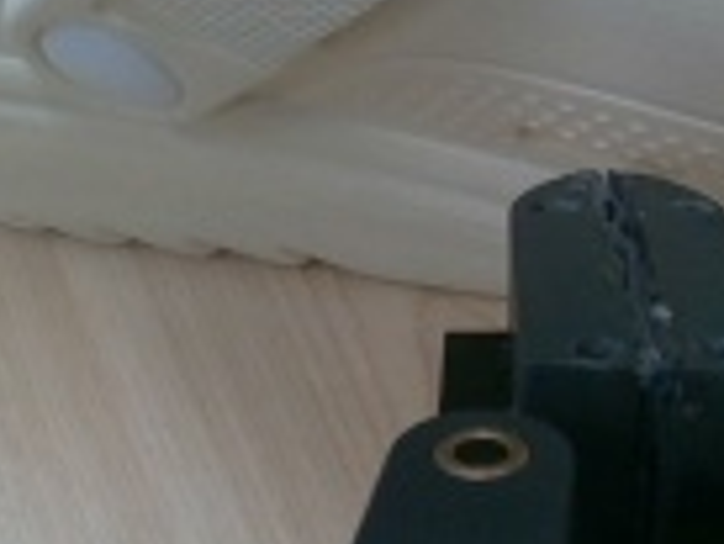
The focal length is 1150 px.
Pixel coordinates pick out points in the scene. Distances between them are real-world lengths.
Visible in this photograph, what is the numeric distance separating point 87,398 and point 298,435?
35mm

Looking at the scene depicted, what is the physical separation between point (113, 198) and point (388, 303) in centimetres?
4.4

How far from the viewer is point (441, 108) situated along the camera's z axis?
0.12m

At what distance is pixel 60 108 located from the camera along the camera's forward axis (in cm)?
15.3

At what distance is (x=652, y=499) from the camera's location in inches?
3.00

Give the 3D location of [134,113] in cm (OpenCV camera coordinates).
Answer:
(-2.8, -2.0, 15.0)

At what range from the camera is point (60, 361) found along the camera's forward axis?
0.18 m

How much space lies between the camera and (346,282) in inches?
6.74

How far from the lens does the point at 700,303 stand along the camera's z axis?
8.0 centimetres

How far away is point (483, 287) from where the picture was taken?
0.516 feet

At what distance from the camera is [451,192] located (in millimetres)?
131

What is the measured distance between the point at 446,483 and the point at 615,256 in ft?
0.09

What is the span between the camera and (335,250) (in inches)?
6.46

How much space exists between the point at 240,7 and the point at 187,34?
14 millimetres

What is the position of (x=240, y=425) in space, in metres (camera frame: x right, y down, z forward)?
(-0.016, 0.022, 0.168)

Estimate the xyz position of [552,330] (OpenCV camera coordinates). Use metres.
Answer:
(0.013, 0.004, 0.080)

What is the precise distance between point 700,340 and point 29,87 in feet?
0.33
